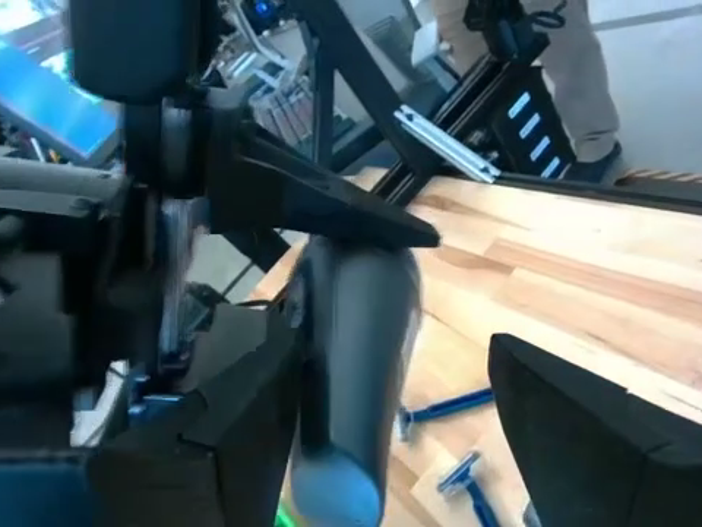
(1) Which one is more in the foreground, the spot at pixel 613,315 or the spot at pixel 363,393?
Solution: It's the spot at pixel 363,393.
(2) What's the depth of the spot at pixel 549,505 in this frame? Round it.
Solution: It's roughly 8 centimeters from the lens.
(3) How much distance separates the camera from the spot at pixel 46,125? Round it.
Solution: It's roughly 84 centimeters from the lens.
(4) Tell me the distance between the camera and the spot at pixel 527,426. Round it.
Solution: It's about 9 centimeters away.
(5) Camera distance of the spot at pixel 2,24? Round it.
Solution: The spot at pixel 2,24 sits about 87 centimeters away.
